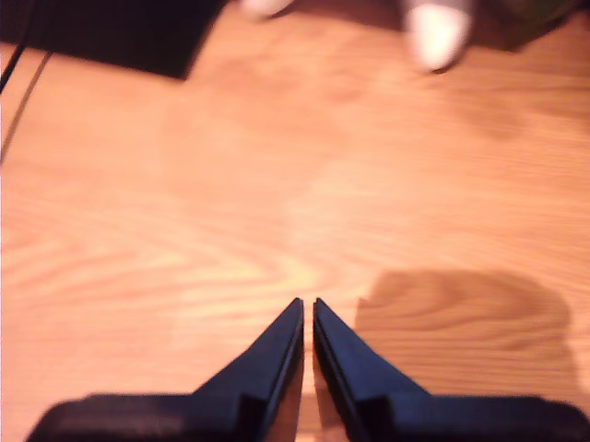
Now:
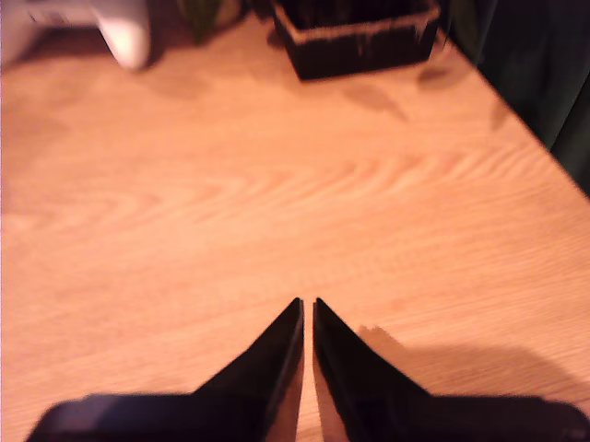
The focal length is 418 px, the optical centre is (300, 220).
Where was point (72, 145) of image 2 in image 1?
[336, 163]
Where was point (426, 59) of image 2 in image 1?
out of view
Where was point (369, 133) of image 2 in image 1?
out of view
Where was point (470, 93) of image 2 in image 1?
out of view
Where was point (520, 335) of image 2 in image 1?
out of view
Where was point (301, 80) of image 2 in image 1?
out of view
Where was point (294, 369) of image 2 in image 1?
on the gripper
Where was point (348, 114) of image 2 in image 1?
out of view
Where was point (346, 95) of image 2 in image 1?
out of view
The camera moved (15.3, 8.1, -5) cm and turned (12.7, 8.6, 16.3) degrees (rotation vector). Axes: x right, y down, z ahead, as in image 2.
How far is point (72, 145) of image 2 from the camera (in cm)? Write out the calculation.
In image 1: (336, 163)
Lens distortion: small
Corrected for the turn = (336, 163) rotated by (-12.7, -8.6, -16.3) degrees = (269, 256)
Parallax in x = 269 - 72 = 197 px
Pixels from centre = 269 - 300 = -31 px
Depth = (focal length × move right - pixels from centre × move ahead) / parallax = (418 × 15.3 - (-31) × (-5)) / 197 = (6395.4 - 155) / 197 = 6240.4 / 197 = 31.7 cm
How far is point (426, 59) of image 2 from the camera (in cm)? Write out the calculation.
In image 1: out of view, so can't triangulate
Estimated depth ≈ 37.4 cm
